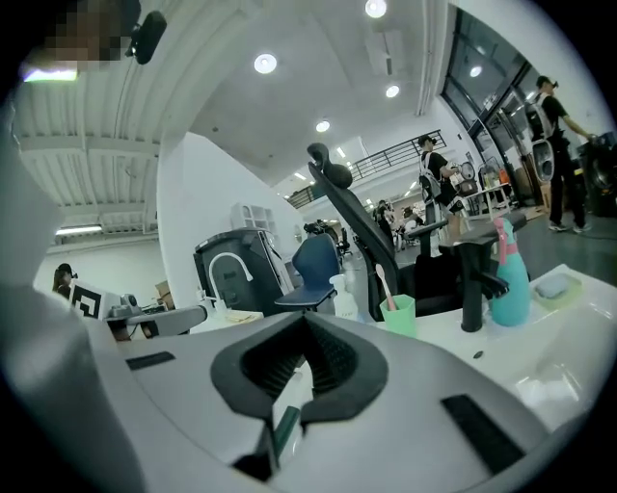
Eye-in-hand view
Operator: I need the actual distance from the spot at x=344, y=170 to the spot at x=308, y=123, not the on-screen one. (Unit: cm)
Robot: 500.7 cm
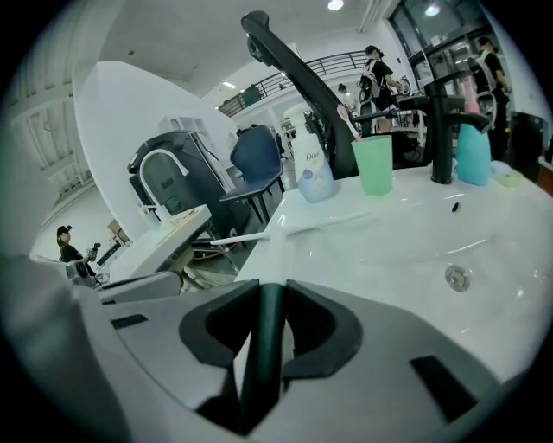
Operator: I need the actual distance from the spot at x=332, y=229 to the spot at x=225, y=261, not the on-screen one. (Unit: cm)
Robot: 101.0 cm
